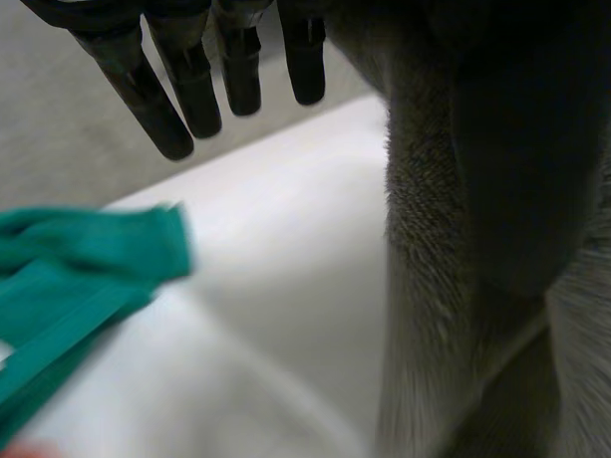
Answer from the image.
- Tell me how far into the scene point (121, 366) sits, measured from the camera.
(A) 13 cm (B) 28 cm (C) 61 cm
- B
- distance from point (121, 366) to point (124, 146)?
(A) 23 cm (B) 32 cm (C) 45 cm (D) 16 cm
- C
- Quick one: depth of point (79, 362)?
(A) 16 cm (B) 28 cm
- B
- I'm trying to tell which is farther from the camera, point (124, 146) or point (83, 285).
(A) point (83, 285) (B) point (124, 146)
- B
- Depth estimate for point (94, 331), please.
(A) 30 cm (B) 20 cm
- A
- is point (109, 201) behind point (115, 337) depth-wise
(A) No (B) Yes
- B
